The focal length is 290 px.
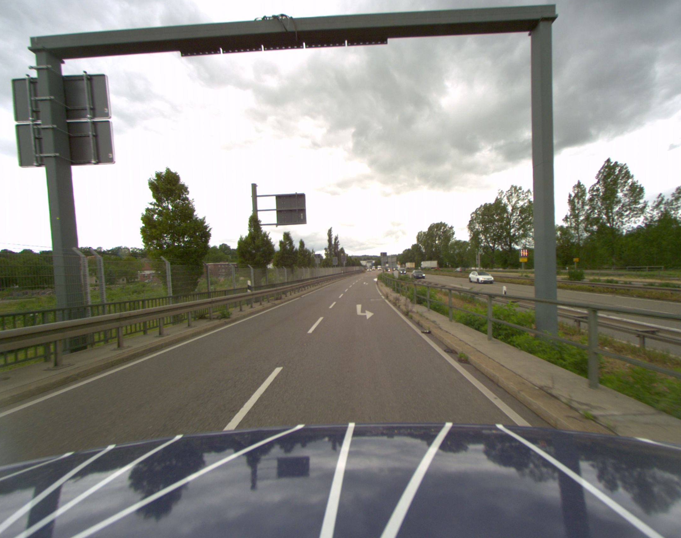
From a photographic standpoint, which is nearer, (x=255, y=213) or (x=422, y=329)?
(x=422, y=329)

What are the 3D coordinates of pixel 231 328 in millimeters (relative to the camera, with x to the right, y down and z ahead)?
(-3747, 2087, 10033)

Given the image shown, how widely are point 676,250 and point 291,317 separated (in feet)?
201

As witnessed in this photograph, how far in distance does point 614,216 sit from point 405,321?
191ft

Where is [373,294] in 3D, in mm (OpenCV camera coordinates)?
(2824, 2160, 24241)

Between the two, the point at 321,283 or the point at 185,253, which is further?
the point at 321,283

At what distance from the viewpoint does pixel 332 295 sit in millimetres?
22729

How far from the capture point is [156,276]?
10.6 meters

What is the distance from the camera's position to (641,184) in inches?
1745

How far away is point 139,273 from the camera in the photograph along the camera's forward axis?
335 inches

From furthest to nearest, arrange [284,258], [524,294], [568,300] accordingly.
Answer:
1. [284,258]
2. [524,294]
3. [568,300]

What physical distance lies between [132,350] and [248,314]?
233 inches

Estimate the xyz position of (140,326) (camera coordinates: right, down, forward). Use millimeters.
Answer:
(-4766, 1386, 7023)

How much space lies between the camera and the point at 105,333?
6081mm

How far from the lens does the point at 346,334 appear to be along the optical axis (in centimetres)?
867

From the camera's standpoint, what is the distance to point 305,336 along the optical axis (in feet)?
27.5

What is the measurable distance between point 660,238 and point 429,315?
58.0 metres

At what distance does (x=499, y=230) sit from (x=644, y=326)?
7564cm

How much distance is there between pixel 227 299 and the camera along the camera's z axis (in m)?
11.6

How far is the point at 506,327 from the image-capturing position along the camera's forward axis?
6.91 m

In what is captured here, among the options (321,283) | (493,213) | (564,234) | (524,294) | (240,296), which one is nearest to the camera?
(240,296)

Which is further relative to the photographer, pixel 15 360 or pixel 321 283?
pixel 321 283

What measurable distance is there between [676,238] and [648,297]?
133 feet
